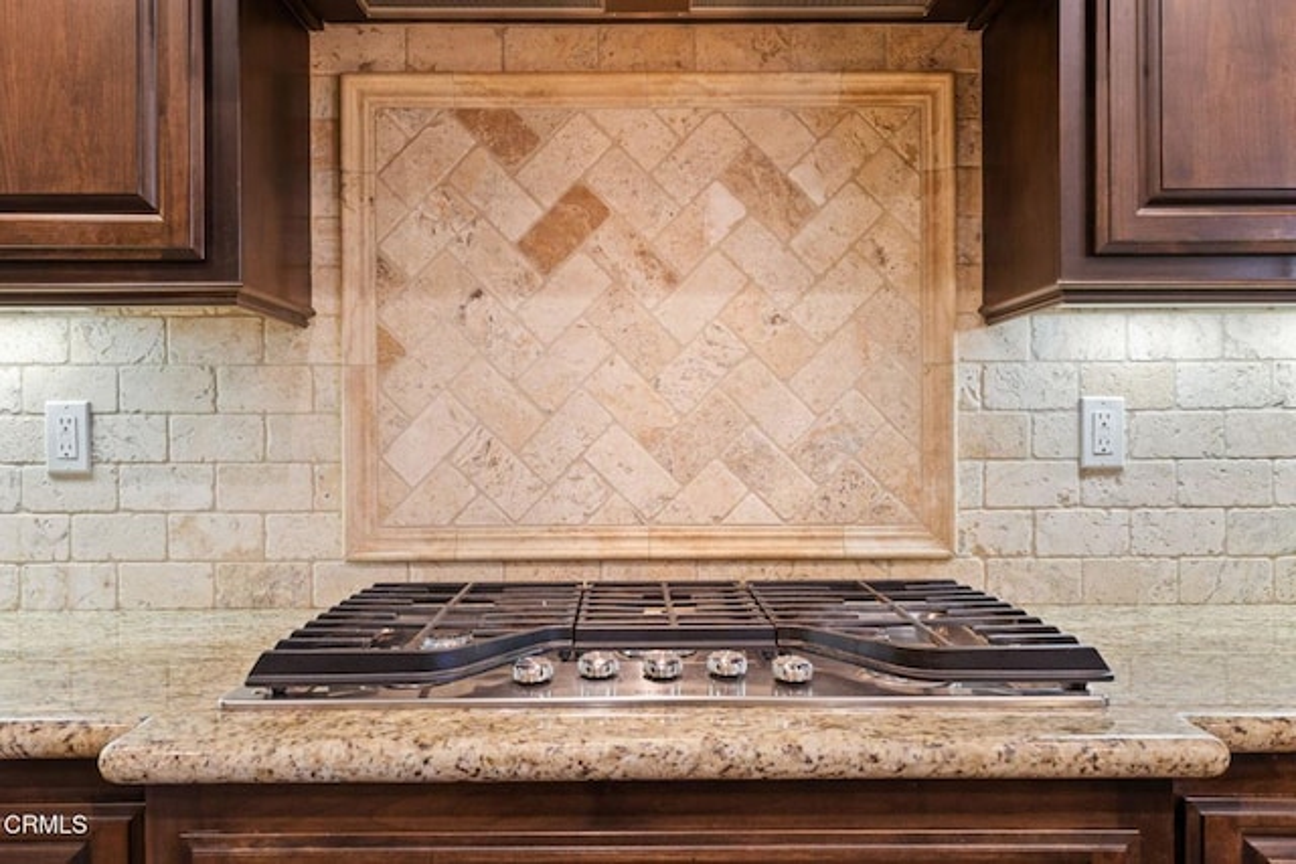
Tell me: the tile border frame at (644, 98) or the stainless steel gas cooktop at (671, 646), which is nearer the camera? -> the stainless steel gas cooktop
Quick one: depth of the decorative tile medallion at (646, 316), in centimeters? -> about 202.3 cm
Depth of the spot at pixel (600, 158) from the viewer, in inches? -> about 79.5 in
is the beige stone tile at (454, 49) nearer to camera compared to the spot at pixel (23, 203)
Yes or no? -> no
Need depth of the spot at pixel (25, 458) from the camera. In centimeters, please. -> about 199.3 cm
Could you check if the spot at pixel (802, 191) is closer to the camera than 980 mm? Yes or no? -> no
